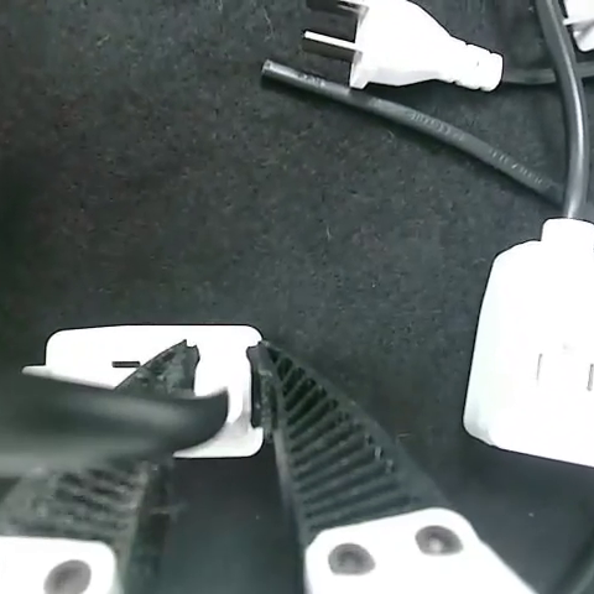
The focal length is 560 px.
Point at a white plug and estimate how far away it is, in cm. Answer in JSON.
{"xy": [401, 48], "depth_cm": 13.8}
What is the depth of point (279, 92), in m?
0.146
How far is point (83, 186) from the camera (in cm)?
14.4
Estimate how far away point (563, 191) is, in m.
0.148
